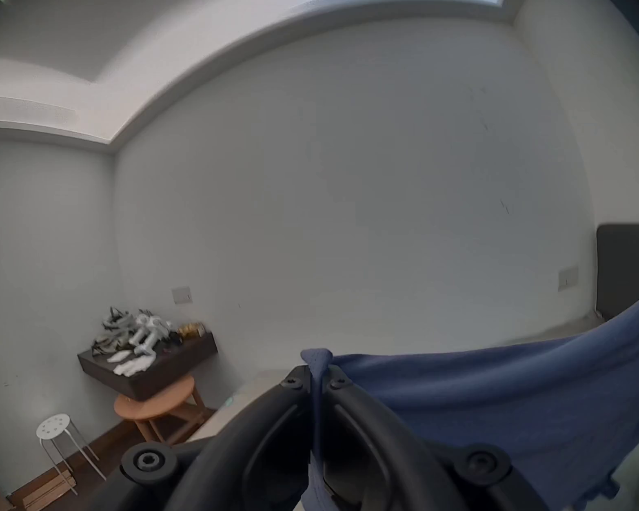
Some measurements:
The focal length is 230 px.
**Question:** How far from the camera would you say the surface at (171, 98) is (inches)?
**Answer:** Approximately 44.4 inches.

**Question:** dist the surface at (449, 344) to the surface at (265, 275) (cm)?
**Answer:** approx 92.4 centimetres

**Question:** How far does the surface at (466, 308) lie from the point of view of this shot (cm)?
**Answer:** Maybe 86.7 centimetres.

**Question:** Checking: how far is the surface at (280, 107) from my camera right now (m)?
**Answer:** About 1.004 metres.

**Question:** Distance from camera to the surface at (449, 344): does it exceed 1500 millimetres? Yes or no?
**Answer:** no

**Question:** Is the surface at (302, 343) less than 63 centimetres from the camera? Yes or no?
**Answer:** no

